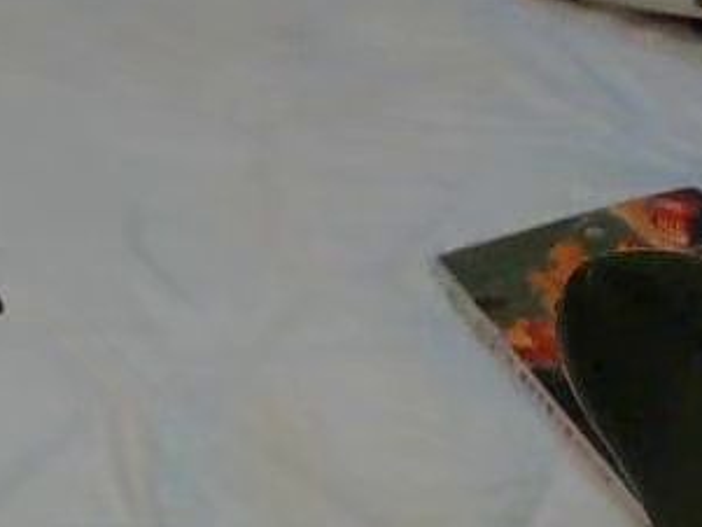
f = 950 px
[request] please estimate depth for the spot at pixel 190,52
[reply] That's 23 inches.
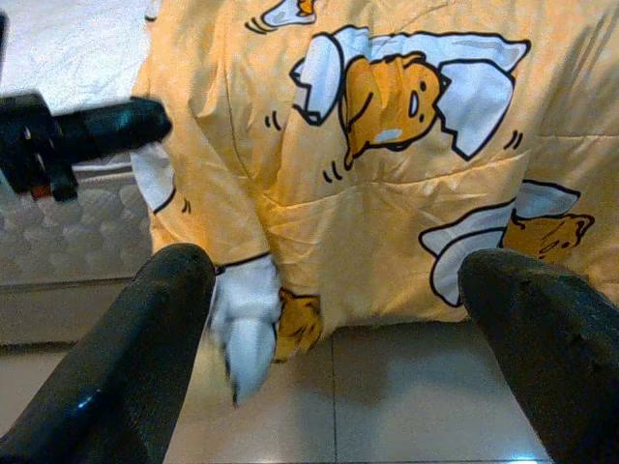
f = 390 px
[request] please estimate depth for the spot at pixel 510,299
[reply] That's 3 inches.
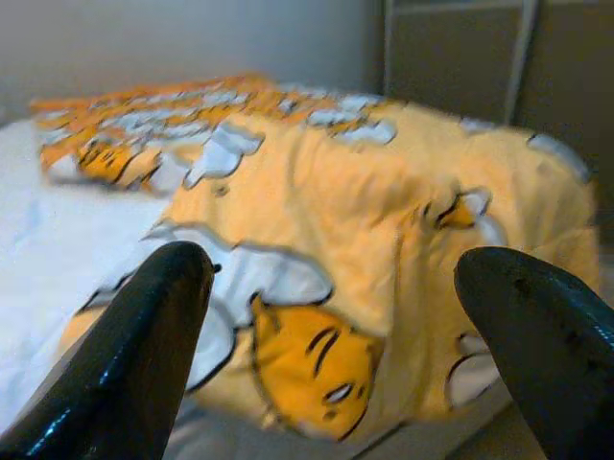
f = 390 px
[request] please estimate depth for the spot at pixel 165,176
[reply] That's 23 inches.
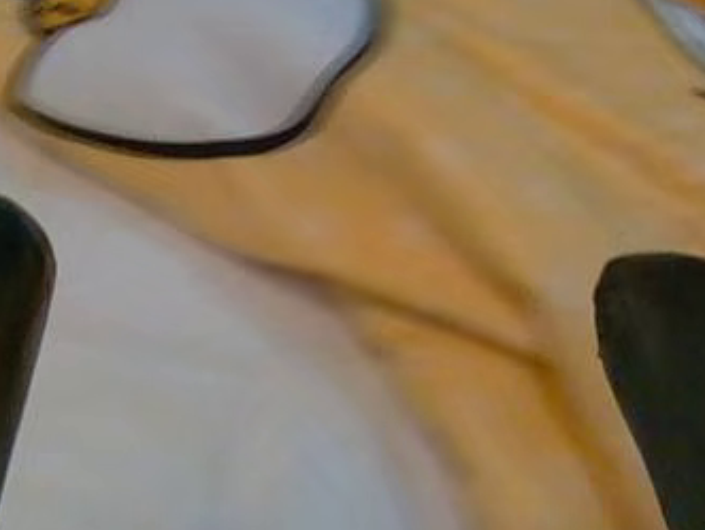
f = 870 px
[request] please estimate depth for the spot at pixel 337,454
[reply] That's 9 inches.
